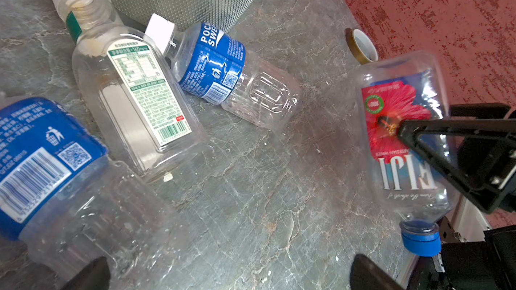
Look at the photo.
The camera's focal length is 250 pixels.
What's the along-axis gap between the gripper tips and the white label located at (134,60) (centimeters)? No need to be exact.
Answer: 11 cm.
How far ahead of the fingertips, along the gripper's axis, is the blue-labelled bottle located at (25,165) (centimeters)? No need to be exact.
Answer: 4 cm.
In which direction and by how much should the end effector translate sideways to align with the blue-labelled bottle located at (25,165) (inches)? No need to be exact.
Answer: 4 in to the left.
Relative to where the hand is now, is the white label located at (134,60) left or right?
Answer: Left.
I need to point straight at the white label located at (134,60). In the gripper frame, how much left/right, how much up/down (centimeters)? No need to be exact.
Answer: 6 cm to the left and 5 cm up.
